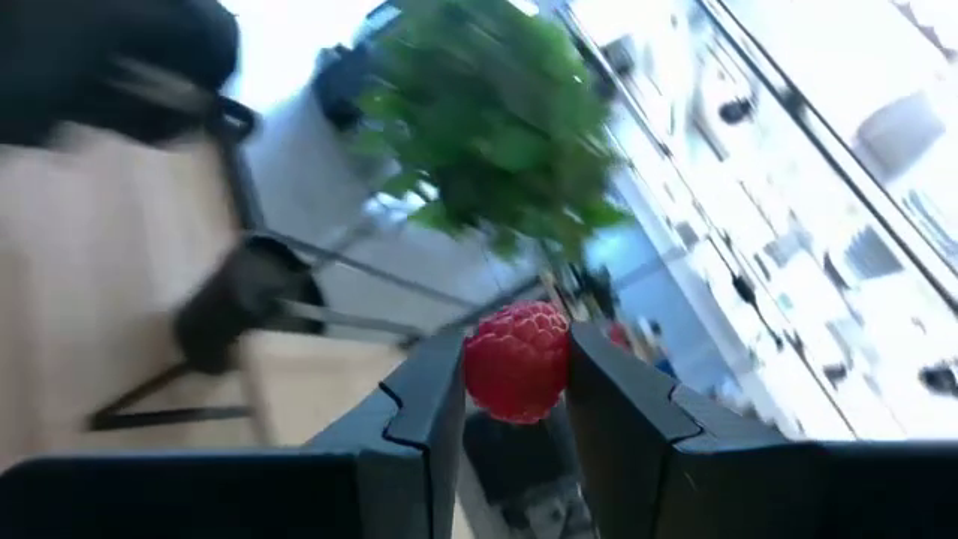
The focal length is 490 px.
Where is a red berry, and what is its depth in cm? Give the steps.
Position in the image: (517, 345)
Edge pixels: (516, 304), (516, 422)
Apparent span = 422 - 304 = 118 px
Physical span: about 2.5 cm
Depth = focal length * physical span / apparent span = 490 * 2.5 / 118 = 10.4 cm
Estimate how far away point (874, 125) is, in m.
2.813
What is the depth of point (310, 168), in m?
2.882
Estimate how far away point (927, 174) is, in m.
2.735
